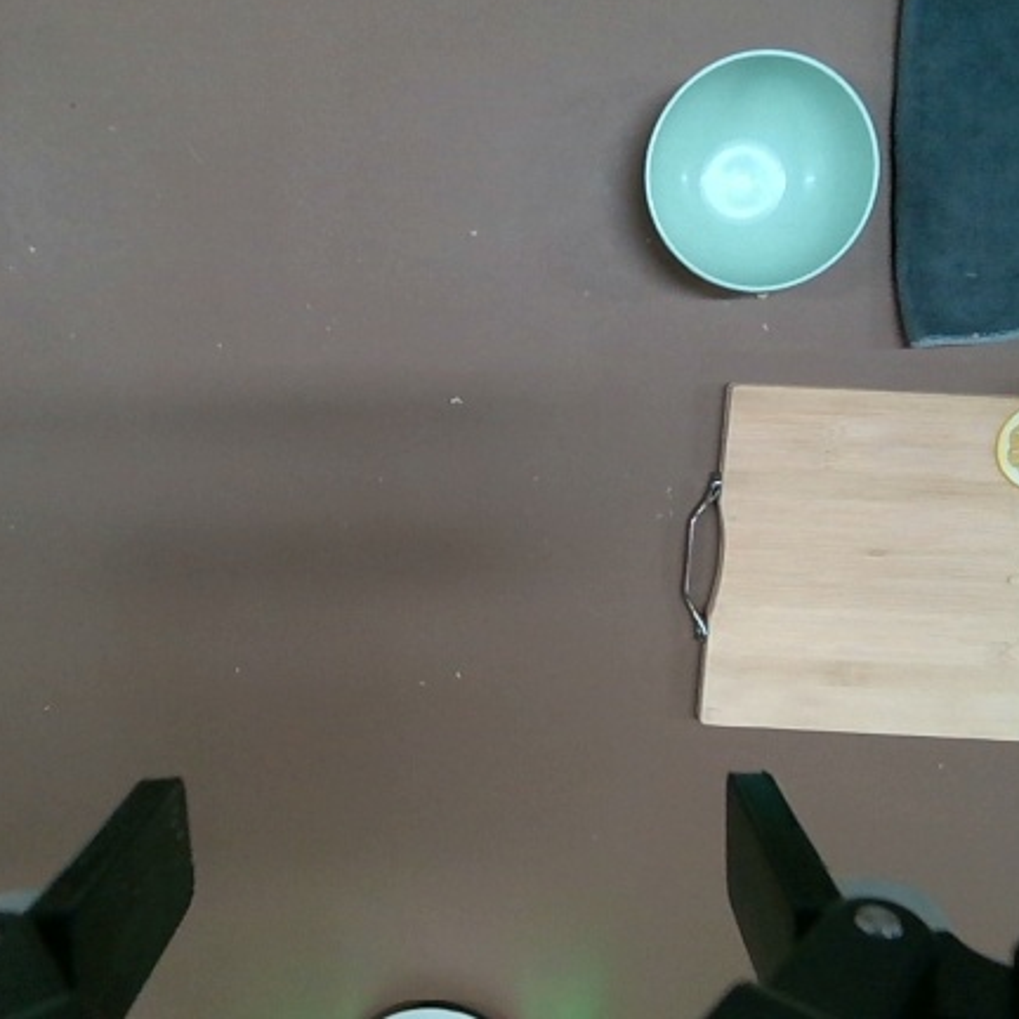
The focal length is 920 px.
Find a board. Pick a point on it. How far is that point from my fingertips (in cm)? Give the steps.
Where the fingertips would meet: pixel (459, 788), depth ≈ 16.4 cm
Board: pixel (951, 560), depth ≈ 60.5 cm
Forward = object depth - fingertip depth = 60.5 - 16.4 = 44.1 cm
Right of the fingertips ≈ 29.9 cm
Down from the fingertips ≈ 0.9 cm
Straight-line distance = √(forward² + right² + down²) = √(44.1² + 29.9² + 0.9²) = 53.3 cm
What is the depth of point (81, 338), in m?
0.598
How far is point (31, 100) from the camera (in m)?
0.570
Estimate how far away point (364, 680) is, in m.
0.640
